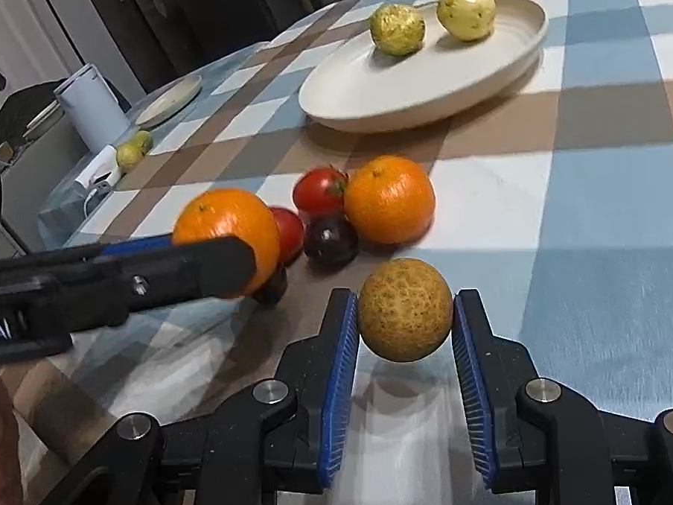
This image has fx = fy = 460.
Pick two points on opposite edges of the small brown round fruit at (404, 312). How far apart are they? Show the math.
Physical span: about 2.7 cm
Endpoints: (404, 258), (404, 363)
Span in the image = 363 - 258 = 105 px
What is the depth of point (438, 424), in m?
0.14
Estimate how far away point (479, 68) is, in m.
0.33
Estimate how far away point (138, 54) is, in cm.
280.0
